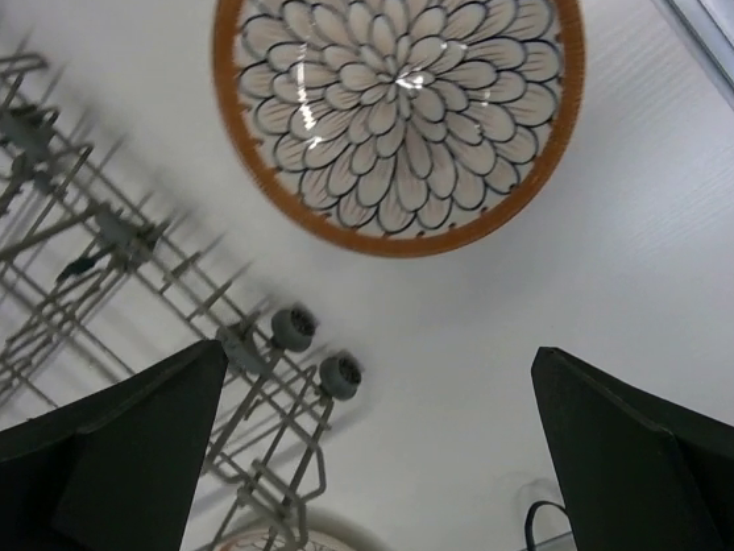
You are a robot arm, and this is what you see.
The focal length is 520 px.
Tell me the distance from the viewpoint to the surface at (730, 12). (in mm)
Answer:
257
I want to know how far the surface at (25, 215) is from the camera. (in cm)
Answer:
41.2
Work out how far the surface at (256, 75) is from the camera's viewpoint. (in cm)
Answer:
31.5
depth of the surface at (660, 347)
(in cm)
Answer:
34.5
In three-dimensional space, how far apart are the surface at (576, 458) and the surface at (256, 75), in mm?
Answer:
282
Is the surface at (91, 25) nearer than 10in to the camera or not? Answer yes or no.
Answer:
no
